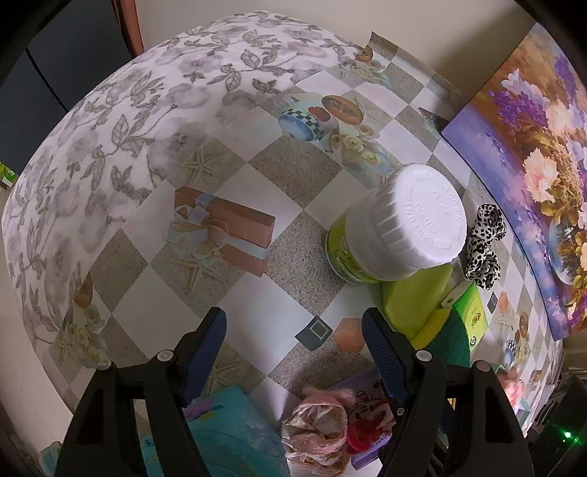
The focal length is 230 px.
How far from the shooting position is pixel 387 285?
17.9cm

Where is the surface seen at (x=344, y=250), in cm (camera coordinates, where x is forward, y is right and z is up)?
(13.9, 3.3, 0.1)

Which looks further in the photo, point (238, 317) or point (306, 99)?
point (306, 99)

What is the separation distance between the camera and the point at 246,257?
6.87 inches

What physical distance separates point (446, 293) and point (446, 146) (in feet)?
0.681

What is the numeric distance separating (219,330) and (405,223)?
0.328 ft

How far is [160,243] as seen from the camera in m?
0.166

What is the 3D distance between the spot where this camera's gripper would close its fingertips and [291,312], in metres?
0.042

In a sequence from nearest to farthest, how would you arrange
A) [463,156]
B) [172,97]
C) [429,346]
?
[429,346] → [172,97] → [463,156]

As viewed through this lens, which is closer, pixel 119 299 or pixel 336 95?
pixel 119 299

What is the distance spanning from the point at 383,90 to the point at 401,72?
64mm

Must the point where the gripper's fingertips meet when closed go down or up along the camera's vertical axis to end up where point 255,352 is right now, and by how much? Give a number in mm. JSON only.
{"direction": "down", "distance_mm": 43}

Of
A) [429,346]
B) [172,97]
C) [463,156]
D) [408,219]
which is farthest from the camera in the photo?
[463,156]

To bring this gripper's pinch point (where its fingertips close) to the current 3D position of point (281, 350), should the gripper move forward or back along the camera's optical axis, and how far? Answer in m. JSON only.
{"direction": "forward", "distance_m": 0.034}

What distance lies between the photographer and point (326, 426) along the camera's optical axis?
12.9cm

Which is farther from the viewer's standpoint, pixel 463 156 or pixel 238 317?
pixel 463 156

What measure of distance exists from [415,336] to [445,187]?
0.144 metres

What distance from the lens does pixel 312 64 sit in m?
0.236

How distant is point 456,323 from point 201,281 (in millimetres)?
225

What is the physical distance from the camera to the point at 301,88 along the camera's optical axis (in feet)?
0.723

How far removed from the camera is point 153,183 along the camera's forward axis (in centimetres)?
17.5

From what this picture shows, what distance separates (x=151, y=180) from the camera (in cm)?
17.5

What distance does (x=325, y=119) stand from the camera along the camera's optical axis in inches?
8.42

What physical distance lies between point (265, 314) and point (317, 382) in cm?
7.3

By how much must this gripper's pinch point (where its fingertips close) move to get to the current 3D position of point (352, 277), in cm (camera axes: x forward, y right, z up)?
(2.1, 4.2, 1.7)

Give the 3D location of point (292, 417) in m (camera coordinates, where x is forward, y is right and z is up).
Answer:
(0.142, 0.000, -0.130)

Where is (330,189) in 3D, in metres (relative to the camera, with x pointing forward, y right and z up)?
(0.196, 0.035, 0.057)
